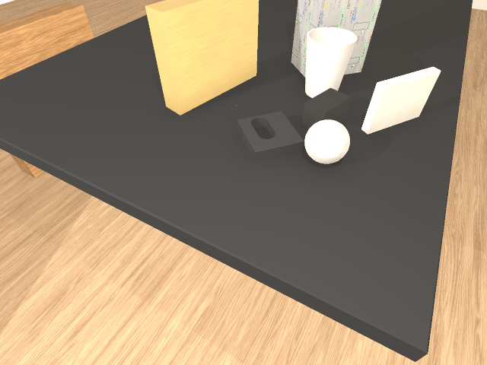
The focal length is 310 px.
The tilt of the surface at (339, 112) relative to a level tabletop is 90 deg.
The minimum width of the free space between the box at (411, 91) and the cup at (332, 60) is 82 mm.
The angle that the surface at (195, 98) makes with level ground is 90 deg.
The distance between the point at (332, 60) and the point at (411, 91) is 120 mm.
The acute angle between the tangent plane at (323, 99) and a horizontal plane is 0 deg.
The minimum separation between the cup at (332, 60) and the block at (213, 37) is 89 mm.
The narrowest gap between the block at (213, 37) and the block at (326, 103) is 155 mm.
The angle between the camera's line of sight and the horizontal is 46 deg.
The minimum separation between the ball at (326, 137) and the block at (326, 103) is 23 mm.
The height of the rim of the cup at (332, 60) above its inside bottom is 92 mm.
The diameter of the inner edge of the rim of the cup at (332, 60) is 70 mm.
